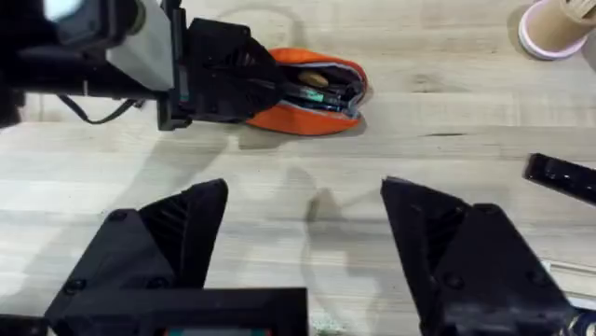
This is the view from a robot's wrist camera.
What is the true 3D distance from the black pen @ x=321, y=94 to the bag @ x=308, y=112? Use mm.
=> 31 mm
What depth does the camera see the black pen @ x=321, y=94 at? Use mm.
=> 446 mm
Say how far the spot at pixel x=535, y=121 is from the spot at pixel x=283, y=166. Use mm.
=> 337 mm
Report the point-to-point distance between the spot at pixel x=316, y=275 and the spot at pixel x=563, y=144. Use mm.
=> 361 mm
Along the viewing direction, how far away is the spot at pixel x=563, y=144? Use mm.
=> 435 mm
If I'm looking through this camera, how far away is the spot at pixel x=535, y=121? Use mm.
=> 442 mm
